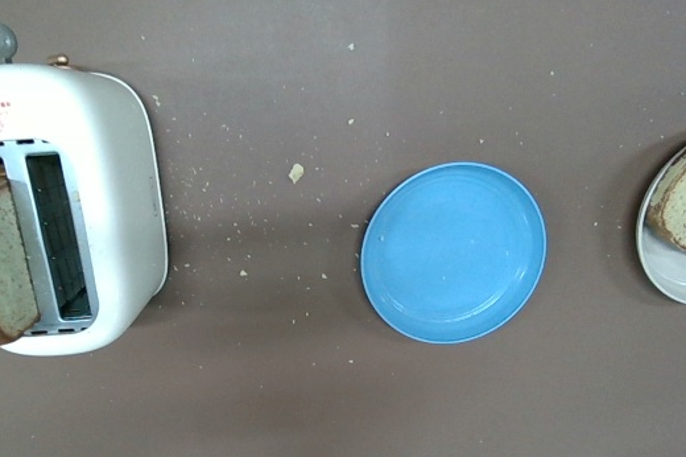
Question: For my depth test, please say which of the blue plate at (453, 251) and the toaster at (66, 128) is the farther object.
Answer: the blue plate

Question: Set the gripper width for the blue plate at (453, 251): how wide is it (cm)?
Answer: 19.7 cm

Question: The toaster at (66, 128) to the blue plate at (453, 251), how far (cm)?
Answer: 39.7 cm

